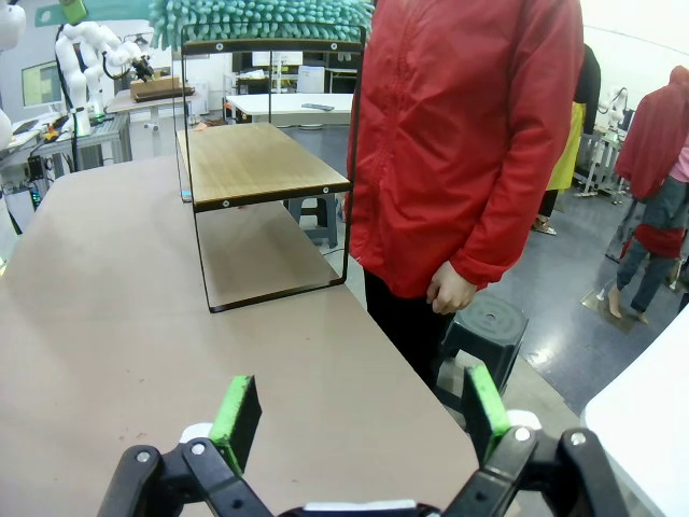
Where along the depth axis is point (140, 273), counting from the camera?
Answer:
56.5 centimetres
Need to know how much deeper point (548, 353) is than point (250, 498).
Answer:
146.2 centimetres
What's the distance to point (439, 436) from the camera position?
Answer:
36.9 centimetres
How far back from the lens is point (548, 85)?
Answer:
43.7 centimetres
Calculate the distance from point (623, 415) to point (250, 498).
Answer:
50.0 centimetres
